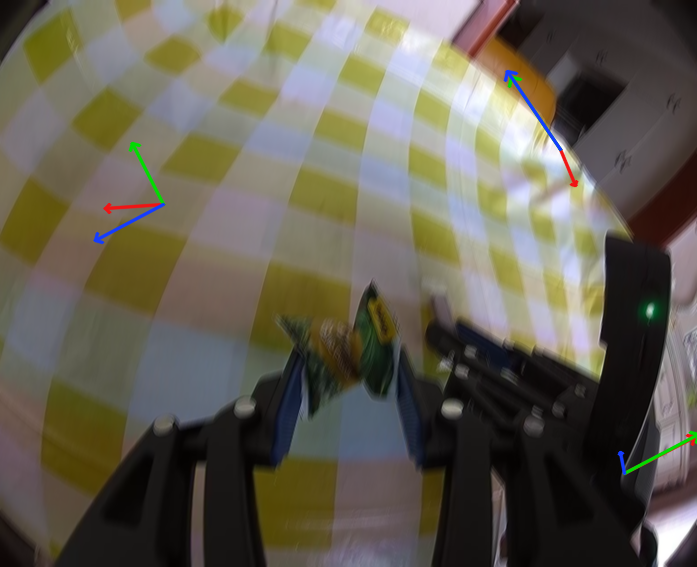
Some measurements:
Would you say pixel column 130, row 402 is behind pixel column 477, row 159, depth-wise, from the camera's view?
No.
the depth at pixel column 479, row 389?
11 cm.
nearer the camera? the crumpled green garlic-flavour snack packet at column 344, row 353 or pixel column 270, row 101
The crumpled green garlic-flavour snack packet at column 344, row 353.
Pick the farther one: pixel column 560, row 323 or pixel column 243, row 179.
Pixel column 560, row 323.
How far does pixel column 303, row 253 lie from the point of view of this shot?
19 cm.
